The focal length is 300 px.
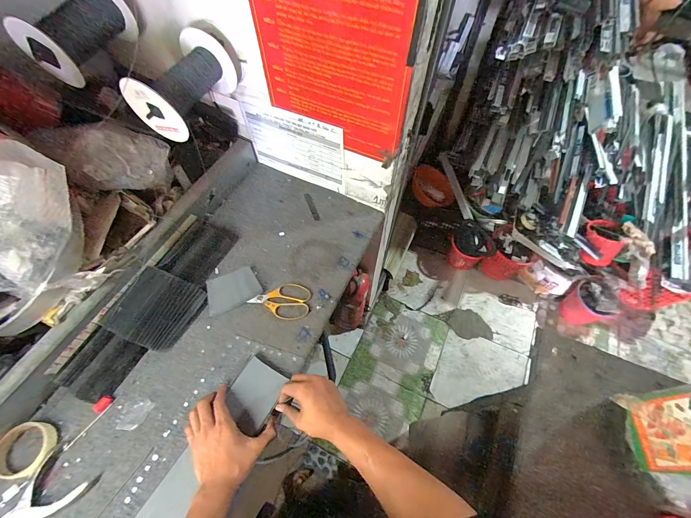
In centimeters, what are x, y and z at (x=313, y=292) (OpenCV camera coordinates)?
(-7.4, 7.7, 70.7)

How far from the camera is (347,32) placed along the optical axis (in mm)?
502

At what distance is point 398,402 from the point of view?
1.410m

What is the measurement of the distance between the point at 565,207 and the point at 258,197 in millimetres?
1309

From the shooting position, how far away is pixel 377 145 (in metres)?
0.657

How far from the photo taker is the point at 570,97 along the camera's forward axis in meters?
1.046

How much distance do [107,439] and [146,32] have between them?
87.1 cm

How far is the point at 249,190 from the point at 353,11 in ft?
1.562

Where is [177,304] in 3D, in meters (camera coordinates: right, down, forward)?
(-0.373, 0.101, 0.677)

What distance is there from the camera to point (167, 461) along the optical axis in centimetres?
55.0

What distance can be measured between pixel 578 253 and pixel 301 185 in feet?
4.489

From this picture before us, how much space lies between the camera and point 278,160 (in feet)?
2.798

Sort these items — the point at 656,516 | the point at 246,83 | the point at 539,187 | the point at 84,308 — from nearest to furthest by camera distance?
the point at 656,516 < the point at 84,308 < the point at 246,83 < the point at 539,187

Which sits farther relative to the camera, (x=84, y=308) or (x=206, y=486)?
(x=84, y=308)

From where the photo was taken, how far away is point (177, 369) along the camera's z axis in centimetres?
62.1

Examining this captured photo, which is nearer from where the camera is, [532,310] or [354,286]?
[354,286]

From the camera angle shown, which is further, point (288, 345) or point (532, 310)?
point (532, 310)

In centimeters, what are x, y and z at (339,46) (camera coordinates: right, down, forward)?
(-1.1, -36.6, 52.6)

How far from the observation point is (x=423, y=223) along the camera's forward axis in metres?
1.712

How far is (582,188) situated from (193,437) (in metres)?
1.759

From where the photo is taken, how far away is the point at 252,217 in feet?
2.572

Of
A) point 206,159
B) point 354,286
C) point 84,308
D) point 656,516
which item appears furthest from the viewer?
point 354,286

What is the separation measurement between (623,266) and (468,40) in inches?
51.62
